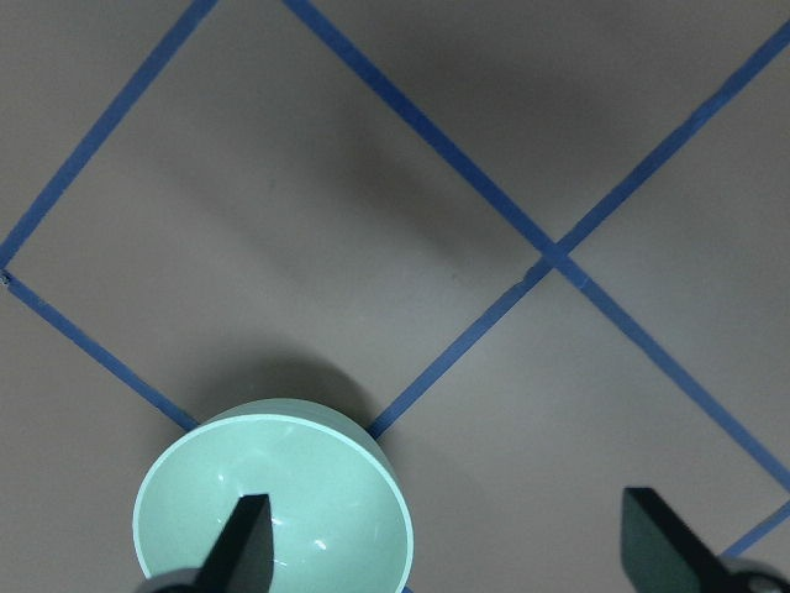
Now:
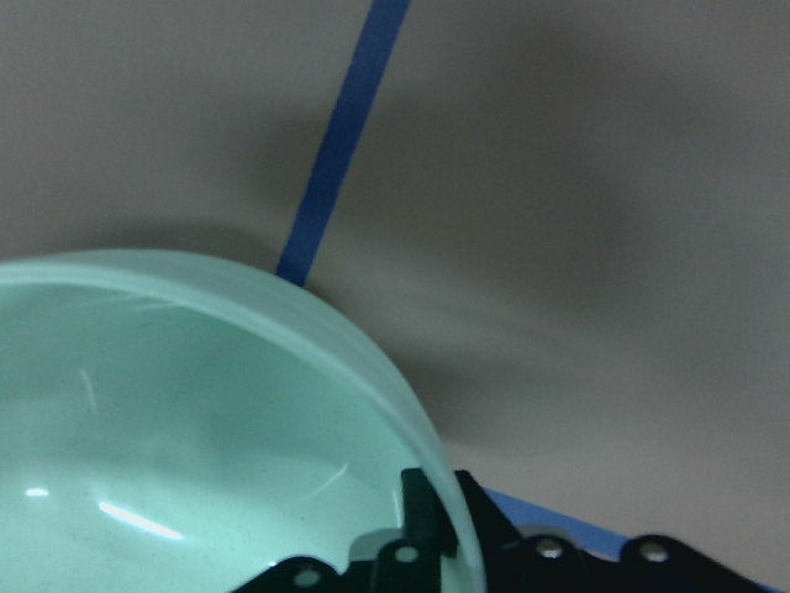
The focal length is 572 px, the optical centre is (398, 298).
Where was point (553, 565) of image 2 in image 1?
on the gripper
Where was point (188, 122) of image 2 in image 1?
[329, 375]
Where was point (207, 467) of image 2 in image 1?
[274, 526]
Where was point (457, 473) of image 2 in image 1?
on the gripper
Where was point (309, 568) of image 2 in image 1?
on the gripper
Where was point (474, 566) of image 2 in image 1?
on the gripper
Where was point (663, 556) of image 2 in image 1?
on the gripper
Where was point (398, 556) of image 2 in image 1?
on the gripper
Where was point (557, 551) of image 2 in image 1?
on the gripper
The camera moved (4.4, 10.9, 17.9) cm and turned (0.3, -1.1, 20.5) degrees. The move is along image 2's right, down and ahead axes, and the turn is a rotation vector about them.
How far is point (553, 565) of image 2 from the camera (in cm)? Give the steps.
Same point in image 1: it moves with the camera, so can't triangulate
Depth ≈ 10.9 cm
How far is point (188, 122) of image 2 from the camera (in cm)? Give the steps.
Same point in image 1: (329, 375)
Lens distortion: small
Corrected for the turn = (329, 375) rotated by (-0.3, 1.1, -20.5) degrees = (372, 395)
Disparity in y = 395 - 122 = 273 px
Pixels from centre = 395 - 298 = 97 px
Depth = (focal length * move down - pixels from centre * move ahead) / disparity = (572 * 10.9 - 97 * 17.9) / 273 = (6234.8 - 1736.3) / 273 = 4498.5 / 273 = 16.5 cm
